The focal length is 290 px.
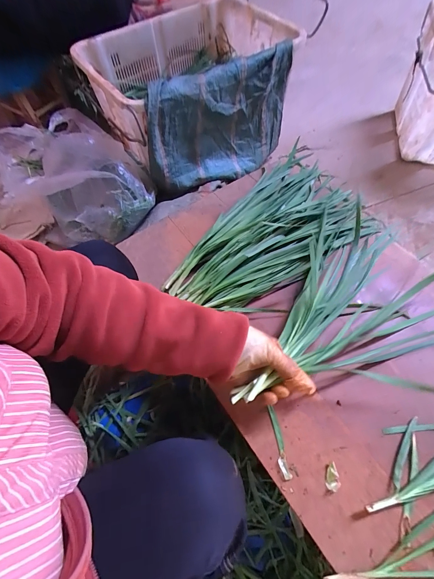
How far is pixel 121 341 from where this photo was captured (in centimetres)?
30.5

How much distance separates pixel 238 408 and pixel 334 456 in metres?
0.134

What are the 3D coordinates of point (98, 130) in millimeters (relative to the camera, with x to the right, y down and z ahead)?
(-406, -541, 978)

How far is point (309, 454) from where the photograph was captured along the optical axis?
1.215ft

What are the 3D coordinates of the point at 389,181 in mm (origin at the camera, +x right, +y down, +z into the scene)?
(650, -407, 1078)

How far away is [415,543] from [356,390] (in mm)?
165

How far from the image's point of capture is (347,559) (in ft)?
1.046

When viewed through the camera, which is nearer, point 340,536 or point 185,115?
point 340,536

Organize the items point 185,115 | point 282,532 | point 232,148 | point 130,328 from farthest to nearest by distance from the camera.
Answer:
point 232,148 → point 185,115 → point 282,532 → point 130,328

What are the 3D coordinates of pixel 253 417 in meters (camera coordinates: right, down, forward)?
(0.050, 0.174, 0.390)

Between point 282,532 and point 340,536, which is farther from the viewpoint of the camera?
point 282,532

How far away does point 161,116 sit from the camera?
743 mm

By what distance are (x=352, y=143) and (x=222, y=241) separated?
1032mm

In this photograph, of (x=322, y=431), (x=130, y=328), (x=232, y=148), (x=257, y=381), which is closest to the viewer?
(x=130, y=328)

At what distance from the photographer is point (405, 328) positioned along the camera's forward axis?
1.454 ft

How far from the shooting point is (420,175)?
3.558 feet

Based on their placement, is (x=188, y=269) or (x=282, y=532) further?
(x=282, y=532)

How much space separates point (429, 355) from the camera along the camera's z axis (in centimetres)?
42.2

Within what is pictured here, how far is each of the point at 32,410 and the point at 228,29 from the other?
1.295 meters

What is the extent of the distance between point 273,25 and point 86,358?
1100 millimetres

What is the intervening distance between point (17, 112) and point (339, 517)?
152.7 cm

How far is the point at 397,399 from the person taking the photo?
395 millimetres

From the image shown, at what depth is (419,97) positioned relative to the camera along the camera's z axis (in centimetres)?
98.4
